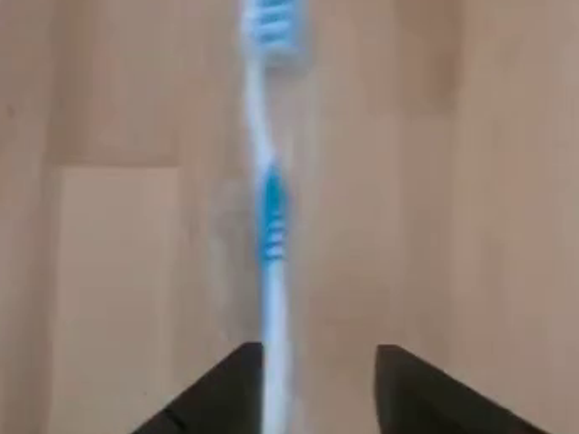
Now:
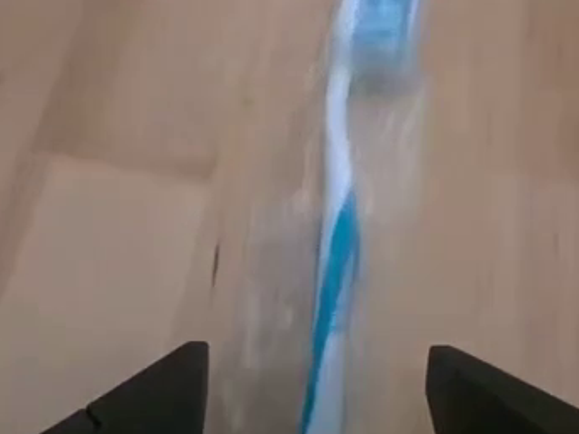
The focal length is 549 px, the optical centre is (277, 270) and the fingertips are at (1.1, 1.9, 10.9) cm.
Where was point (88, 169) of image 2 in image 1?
[89, 174]
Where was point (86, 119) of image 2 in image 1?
[79, 135]
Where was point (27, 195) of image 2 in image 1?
[54, 200]
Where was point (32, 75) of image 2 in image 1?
[33, 105]
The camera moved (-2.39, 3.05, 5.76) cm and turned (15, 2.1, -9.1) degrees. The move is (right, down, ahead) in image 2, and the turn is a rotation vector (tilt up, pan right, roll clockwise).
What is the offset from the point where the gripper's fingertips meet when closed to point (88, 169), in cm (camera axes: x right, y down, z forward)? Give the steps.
Same point in image 1: (89, 174)
Lens distortion: small
With the camera's turn undone = (89, 174) rotated by (-15, -2.1, 9.1) degrees = (76, 288)
Disparity in y = 288 - 169 = 119 px
Pixels from centre = 288 - 270 = 18 px
Depth = (focal length · move down - pixels from centre · move ahead) / disparity = (549 · 3.05 - 18 · 5.76) / 119 = (1674.45 - 103.68) / 119 = 1570.77 / 119 = 13.2 cm
Right of the camera = (x - centre x) · depth / focal length = (88 - 277) · 13.2 / 549 = -4.5 cm
Down from the camera = (y - centre y) · depth / focal length = (169 - 270) · 13.2 / 549 = -2.4 cm
From the fingertips = (right, down, depth) - fingertips = (-4.5, -2.4, 13.2) - (1.1, 1.9, 10.9) = (-5.6, -4.3, 2.3) cm
If I closed now, would that point be between the fingertips? no
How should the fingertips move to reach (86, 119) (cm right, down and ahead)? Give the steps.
Same point in image 1: (79, 135)
Lens distortion: small
With the camera's turn undone = (79, 135) rotated by (-15, -2.1, 9.1) degrees = (76, 250)
Disparity in y = 250 - 119 = 131 px
Pixels from centre = 250 - 270 = -20 px
Depth = (focal length · move down - pixels from centre · move ahead) / disparity = (549 · 3.05 - (-20) · 5.76) / 131 = (1674.45 - (-115.2)) / 131 = 1789.65 / 131 = 13.7 cm
Right of the camera = (x - centre x) · depth / focal length = (86 - 277) · 13.7 / 549 = -4.8 cm
Down from the camera = (y - centre y) · depth / focal length = (119 - 270) · 13.7 / 549 = -3.8 cm
From the fingertips = (right, down, depth) - fingertips = (-4.8, -3.8, 13.7) - (1.1, 1.9, 10.9) = (-5.9, -5.7, 2.8) cm
If I closed now, would that point be between the fingertips? no
